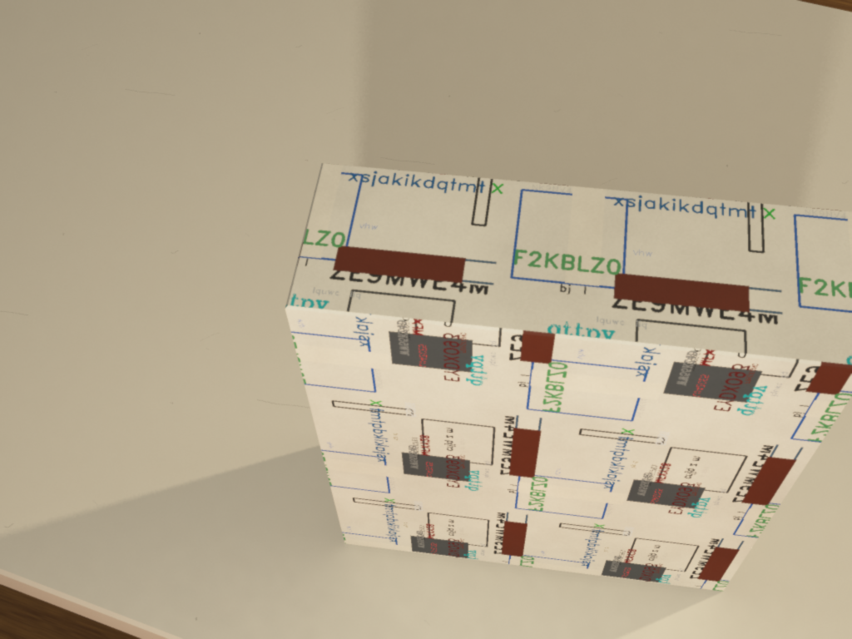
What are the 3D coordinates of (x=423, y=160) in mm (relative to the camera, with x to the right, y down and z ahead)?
(-2, -95, 638)

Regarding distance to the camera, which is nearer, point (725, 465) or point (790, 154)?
point (725, 465)

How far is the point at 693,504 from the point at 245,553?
8.54 inches

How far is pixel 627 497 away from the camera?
0.419 meters

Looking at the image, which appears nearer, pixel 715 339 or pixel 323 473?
pixel 715 339

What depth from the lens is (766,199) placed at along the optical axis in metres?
0.616

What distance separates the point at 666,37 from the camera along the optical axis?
0.688 metres

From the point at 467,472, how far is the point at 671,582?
0.136m

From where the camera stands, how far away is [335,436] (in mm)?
409

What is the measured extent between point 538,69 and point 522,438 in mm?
354

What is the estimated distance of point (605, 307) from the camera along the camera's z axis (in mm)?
331

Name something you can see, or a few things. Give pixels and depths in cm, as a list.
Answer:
- box (567,367): 34.1 cm

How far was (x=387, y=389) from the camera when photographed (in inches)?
14.60

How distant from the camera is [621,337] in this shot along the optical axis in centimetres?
32.5

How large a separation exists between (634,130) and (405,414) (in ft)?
1.082

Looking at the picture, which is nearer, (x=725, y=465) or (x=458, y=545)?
(x=725, y=465)

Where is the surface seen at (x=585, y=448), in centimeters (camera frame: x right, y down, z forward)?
(5.8, 4.7, 38.8)

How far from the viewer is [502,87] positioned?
668mm
